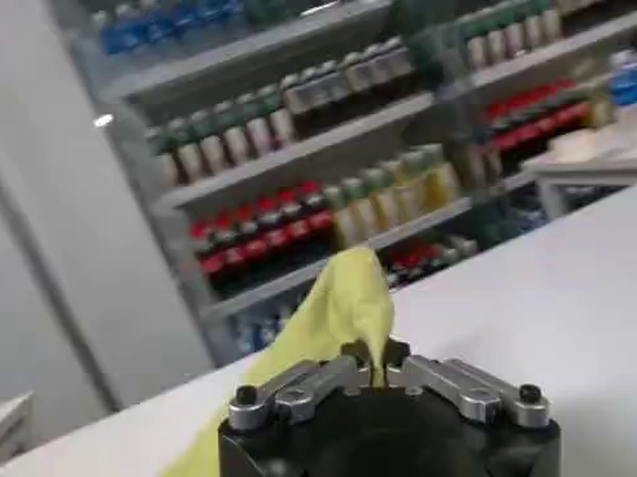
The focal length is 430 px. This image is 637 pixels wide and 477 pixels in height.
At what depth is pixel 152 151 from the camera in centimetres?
131.7

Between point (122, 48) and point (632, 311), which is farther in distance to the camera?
point (122, 48)

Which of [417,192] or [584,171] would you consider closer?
[584,171]

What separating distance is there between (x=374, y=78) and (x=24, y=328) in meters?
1.727

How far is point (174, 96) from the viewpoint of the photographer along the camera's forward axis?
1439mm

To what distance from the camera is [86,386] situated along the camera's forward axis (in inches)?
75.18

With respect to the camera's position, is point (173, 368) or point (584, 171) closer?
point (584, 171)

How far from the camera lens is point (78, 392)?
6.262ft

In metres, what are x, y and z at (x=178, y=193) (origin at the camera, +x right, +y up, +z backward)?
(-0.410, 0.131, -1.296)

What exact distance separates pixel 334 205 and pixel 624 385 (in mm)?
1112

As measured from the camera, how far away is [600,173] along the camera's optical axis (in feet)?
3.215

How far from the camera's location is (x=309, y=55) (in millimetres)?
1509

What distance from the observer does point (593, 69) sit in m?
1.675

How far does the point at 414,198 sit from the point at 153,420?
1034 mm

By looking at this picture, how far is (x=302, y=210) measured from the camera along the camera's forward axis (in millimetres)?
1353

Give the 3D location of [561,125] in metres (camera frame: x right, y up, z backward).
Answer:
(0.836, 0.391, -1.415)

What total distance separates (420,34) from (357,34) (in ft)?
0.952
